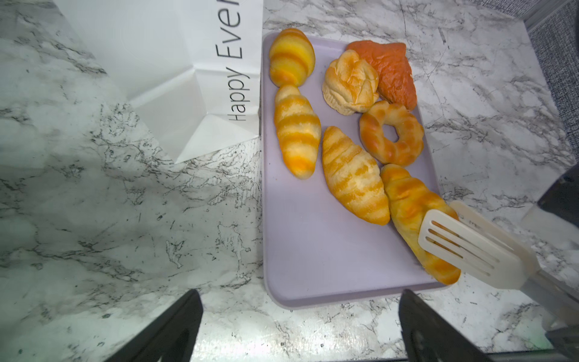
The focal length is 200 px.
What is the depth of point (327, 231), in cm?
26.4
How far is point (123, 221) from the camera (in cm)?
22.2
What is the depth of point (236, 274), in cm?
23.1
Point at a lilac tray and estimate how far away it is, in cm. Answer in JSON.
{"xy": [334, 258], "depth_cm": 25.7}
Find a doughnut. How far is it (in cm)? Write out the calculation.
Pixel: (399, 152)
Edges: (367, 110), (415, 158)
Span in pixels = sqrt((415 - 367)^2 + (158 - 110)^2) = 68 px
True span ≈ 9.7 cm
Depth = focal length * true span / span in pixels = 200 * 9.7 / 68 = 28.5 cm
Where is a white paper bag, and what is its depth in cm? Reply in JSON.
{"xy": [178, 52], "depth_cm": 15.3}
